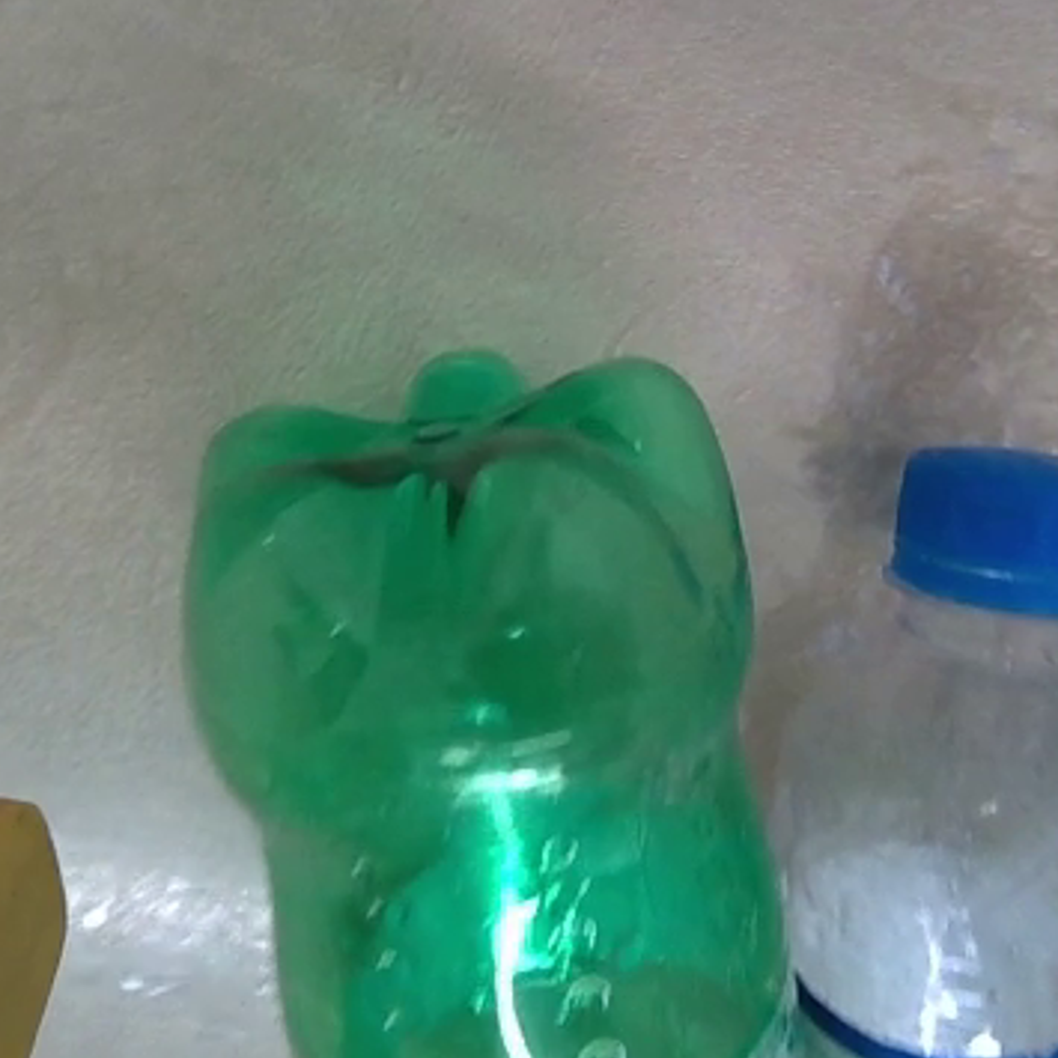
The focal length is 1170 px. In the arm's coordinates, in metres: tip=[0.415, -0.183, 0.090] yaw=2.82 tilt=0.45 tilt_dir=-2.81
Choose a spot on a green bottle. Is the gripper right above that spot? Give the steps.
Green bottle: at (487, 719)
Going straight down, the gripper lands at: (509, 752)
Offset right in the picture ~ -0.002 m
Offset up in the picture ~ 0.003 m
Picture right, in the arm's axes = (cos(yaw), sin(yaw)) = (cos(2.82), sin(2.82)) = (-0.949, 0.316)
Picture up, in the arm's axes = (-sin(yaw), cos(yaw)) = (-0.316, -0.949)
Move = offset right * picture right + offset up * picture up = -0.002 * (-0.949, 0.316) + 0.003 * (-0.316, -0.949) = (0.001, -0.003) m
Goal = tip + move = (0.415, -0.183) + (0.001, -0.003) = (0.416, -0.186) m
Distance to move = sqrt(0.001**2 + (-0.003)**2) = 0.003 m
Lined up (within 0.02 m)? 0.003 < 0.02, so yes
